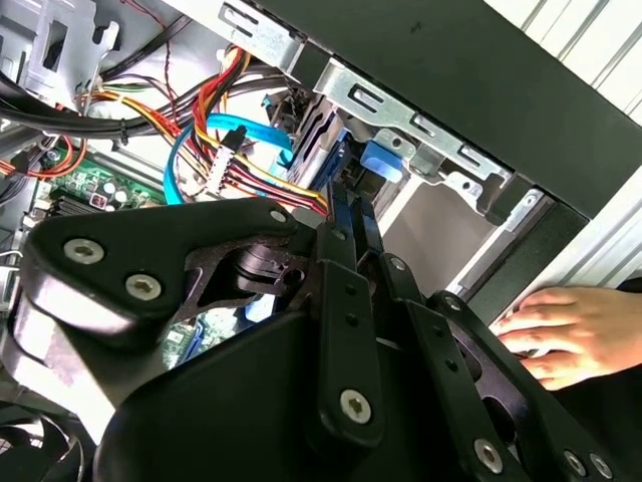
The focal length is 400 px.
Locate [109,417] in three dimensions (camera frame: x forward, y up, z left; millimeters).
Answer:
(61, -28, 32)

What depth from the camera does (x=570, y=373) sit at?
381mm

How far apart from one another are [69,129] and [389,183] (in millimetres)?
180

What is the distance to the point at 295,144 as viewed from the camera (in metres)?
0.24

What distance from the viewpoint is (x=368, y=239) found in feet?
0.43

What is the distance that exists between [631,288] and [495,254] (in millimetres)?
362

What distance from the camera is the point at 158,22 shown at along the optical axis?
264mm

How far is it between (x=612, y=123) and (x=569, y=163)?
0.061ft

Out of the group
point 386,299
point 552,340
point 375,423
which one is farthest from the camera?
point 552,340

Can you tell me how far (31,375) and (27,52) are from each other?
27.3cm

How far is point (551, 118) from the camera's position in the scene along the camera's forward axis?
137 millimetres

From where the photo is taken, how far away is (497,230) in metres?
0.17

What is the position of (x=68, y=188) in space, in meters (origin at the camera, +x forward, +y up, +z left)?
(0.300, 0.039, 0.191)

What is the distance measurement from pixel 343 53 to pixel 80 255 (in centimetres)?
9.5

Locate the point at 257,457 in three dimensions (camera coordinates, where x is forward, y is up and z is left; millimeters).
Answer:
(58, -32, 9)

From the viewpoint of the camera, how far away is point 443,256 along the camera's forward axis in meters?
0.22

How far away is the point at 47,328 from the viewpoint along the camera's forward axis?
0.07 m

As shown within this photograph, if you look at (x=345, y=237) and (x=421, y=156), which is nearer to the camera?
(x=345, y=237)

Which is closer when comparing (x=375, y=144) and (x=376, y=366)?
(x=376, y=366)

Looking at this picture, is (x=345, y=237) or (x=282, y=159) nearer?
(x=345, y=237)

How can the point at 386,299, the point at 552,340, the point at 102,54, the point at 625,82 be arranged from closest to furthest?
the point at 386,299 → the point at 102,54 → the point at 625,82 → the point at 552,340

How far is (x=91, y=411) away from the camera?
6.5cm

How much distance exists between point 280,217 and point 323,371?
5.2 cm
